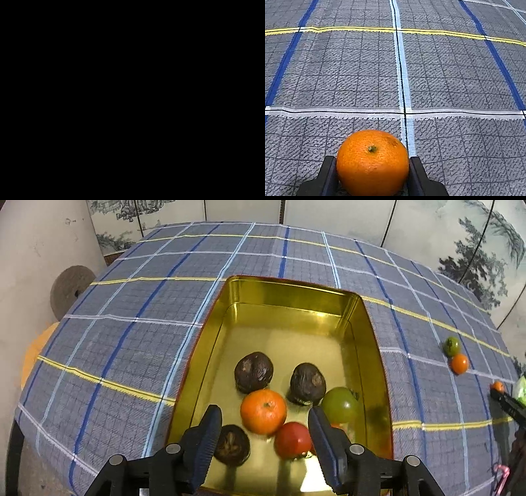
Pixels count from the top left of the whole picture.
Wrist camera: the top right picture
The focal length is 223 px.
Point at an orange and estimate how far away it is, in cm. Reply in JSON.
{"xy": [373, 164], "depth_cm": 10.0}
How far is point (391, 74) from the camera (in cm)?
17.8
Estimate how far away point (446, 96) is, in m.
0.164
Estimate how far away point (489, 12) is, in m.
0.268
